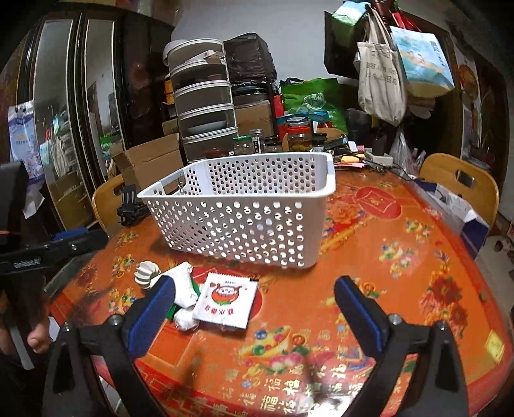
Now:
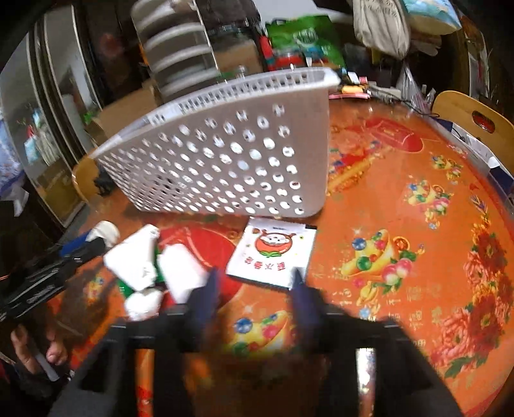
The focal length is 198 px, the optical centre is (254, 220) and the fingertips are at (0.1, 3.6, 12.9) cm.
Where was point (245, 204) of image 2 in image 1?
[265, 257]
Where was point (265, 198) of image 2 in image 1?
[280, 254]
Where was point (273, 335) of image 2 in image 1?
[281, 340]
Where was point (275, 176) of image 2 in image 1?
[289, 241]
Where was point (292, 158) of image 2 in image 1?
[301, 231]
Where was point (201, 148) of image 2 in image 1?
[244, 217]
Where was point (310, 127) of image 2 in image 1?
[314, 215]
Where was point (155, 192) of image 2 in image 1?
[194, 238]
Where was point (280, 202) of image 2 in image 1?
[289, 258]
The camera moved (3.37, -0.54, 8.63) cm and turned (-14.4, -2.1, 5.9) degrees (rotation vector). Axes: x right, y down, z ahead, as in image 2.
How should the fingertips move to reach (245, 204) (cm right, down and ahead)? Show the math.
Same point in image 1: (265, 257)
Lens distortion: small
Corrected for the turn = (265, 257) rotated by (14.4, 2.1, -5.9) degrees = (273, 205)
Shift in x = 273 - 245 = 28 px
Pixels from centre = 273 - 254 = 19 px
Depth = (focal length × move right - pixels from centre × move ahead) / shift = (198 × 3.37 - 19 × 8.63) / 28 = (667.26 - 163.97) / 28 = 503.29 / 28 = 18.0 cm
Right of the camera = (x - centre x) × depth / focal length = (245 - 254) × 18.0 / 198 = -0.8 cm
Down from the camera = (y - centre y) × depth / focal length = (204 - 220) × 18.0 / 198 = -1.5 cm
Offset = (right, down, depth) - fingertips = (-0.8, -1.5, 18.0) - (0.1, 3.6, 12.9) = (-0.9, -5.1, 5.1) cm
Between the fingers? no
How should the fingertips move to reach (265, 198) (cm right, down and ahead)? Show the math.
Same point in image 1: (280, 254)
Lens distortion: small
Corrected for the turn = (280, 254) rotated by (14.4, 2.1, -5.9) degrees = (288, 201)
Shift in x = 288 - 265 = 23 px
Pixels from centre = 288 - 254 = 34 px
Depth = (focal length × move right - pixels from centre × move ahead) / shift = (198 × 3.37 - 34 × 8.63) / 23 = (667.26 - 293.42) / 23 = 373.84 / 23 = 16.3 cm
Right of the camera = (x - centre x) × depth / focal length = (265 - 254) × 16.3 / 198 = 0.9 cm
Down from the camera = (y - centre y) × depth / focal length = (198 - 220) × 16.3 / 198 = -1.8 cm
Offset = (right, down, depth) - fingertips = (0.9, -1.8, 16.3) - (0.1, 3.6, 12.9) = (0.8, -5.4, 3.4) cm
Between the fingers? no
